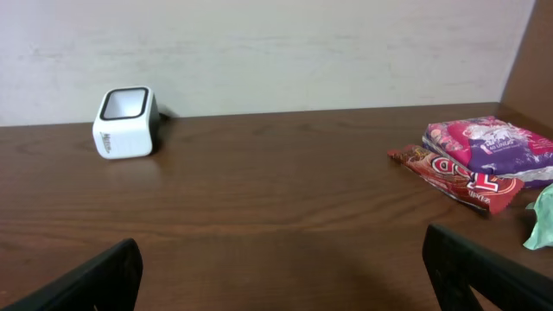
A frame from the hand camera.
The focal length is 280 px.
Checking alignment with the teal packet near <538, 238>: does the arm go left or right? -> right
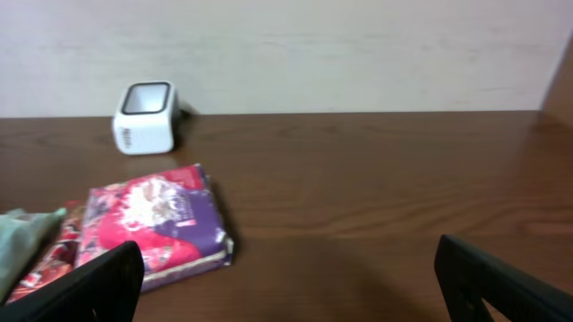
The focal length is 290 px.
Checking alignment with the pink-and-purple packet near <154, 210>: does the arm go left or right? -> left
